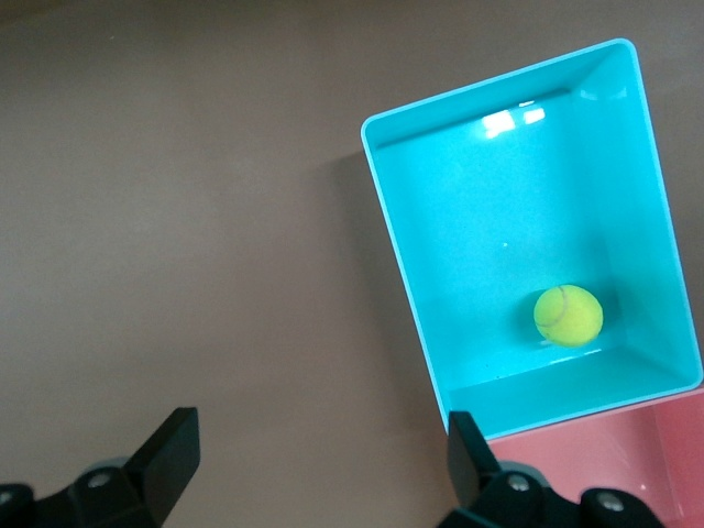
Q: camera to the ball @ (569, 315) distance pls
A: 0.425 m
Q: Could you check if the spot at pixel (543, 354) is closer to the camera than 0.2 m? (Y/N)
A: N
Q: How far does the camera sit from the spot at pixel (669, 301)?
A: 0.395 m
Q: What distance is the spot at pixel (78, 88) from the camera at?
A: 0.482 m
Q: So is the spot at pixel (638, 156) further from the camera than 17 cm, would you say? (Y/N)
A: Y
